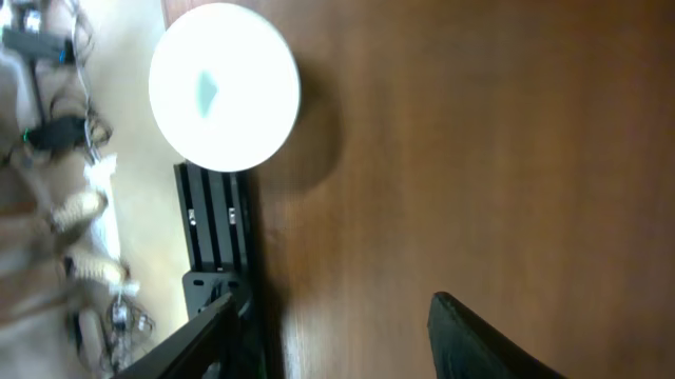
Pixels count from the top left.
> How far does the spot at pixel <357, 212> lie from the point of view of this shot?
313 mm
> How far is the spot at pixel <450, 356> from the spot at pixel <223, 57>?
287 mm
> is the spot at pixel <450, 356> more distant from the lens than the spot at pixel <223, 57>
nope
> Is the separation between the spot at pixel <556, 360> and the camera under 640 mm?
yep
